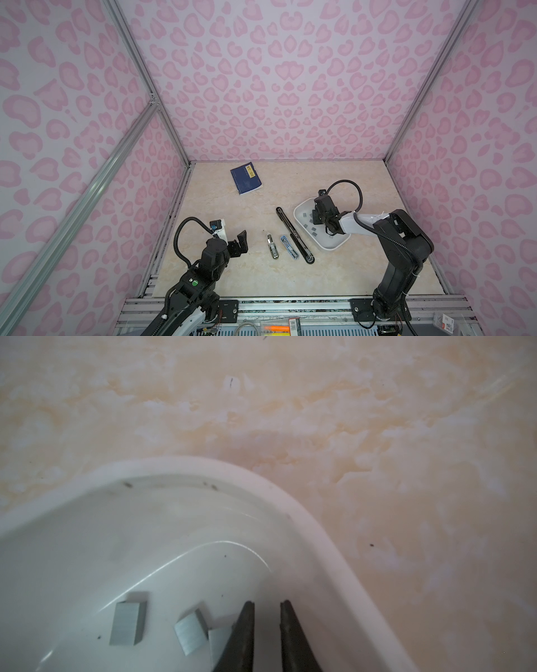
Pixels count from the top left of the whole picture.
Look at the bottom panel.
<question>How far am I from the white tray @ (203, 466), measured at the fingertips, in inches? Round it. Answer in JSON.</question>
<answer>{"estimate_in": 3}</answer>
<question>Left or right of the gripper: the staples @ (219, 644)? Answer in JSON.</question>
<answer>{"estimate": "left"}</answer>
